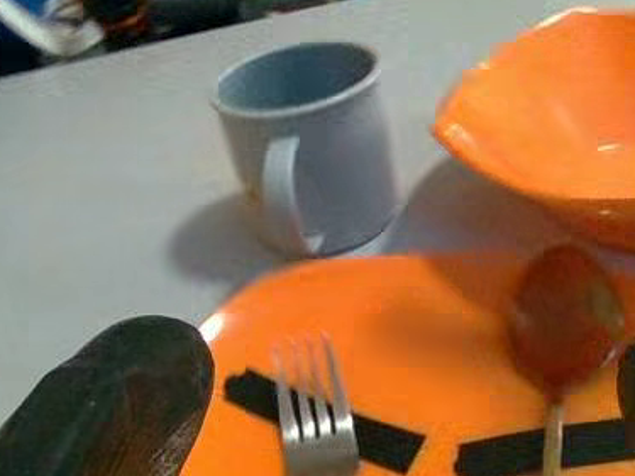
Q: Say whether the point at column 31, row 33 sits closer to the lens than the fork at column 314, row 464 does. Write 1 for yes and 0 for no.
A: 0
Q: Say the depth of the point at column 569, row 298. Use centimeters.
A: 25.8 centimeters
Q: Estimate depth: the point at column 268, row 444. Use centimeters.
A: 24.8 centimeters
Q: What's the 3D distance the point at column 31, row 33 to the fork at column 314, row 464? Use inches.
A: 25.6 inches
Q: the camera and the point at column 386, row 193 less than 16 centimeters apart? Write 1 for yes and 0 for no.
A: 0
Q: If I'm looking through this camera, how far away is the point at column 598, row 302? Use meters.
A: 0.255 meters
